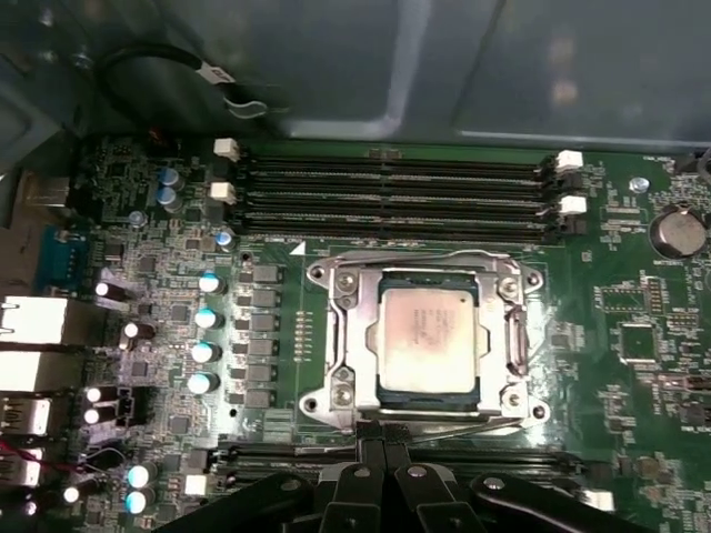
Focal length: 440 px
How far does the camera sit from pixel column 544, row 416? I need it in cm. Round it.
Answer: About 18 cm from the camera.
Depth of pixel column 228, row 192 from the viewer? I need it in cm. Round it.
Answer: Its depth is about 18 cm.
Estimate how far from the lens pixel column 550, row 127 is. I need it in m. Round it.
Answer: 0.19 m, roughly.
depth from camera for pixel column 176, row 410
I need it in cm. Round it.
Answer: Roughly 18 cm.
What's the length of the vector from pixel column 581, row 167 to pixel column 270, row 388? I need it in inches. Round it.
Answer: That's roughly 7 in.
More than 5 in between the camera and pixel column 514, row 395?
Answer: yes
